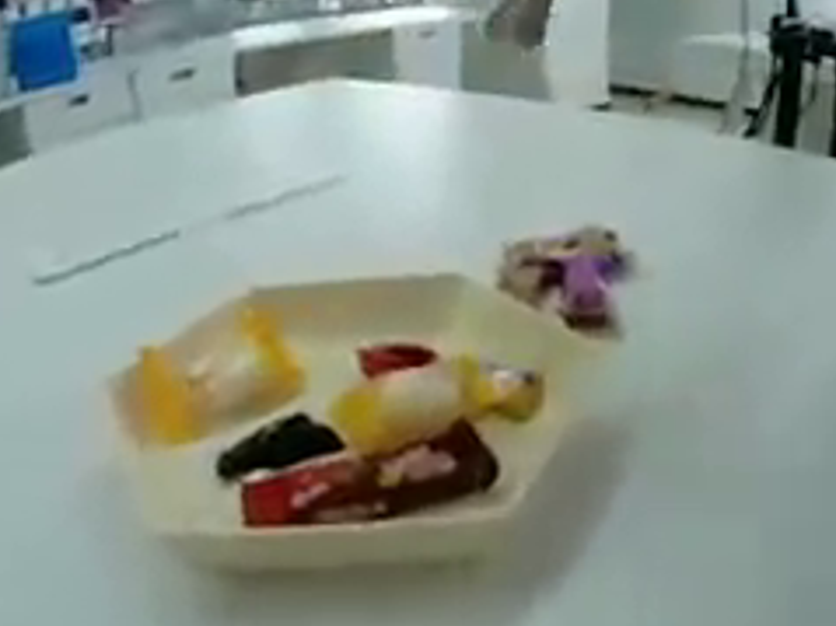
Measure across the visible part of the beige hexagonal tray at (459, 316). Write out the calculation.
True size ≈ 20.3 cm
Edge pixels: (123, 441), (583, 404)
Size in pixels = √((583 - 123)² + (441 - 404)²) = 461 px
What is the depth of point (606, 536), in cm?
26.4
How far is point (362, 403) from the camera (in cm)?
31.0
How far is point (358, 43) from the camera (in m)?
3.078
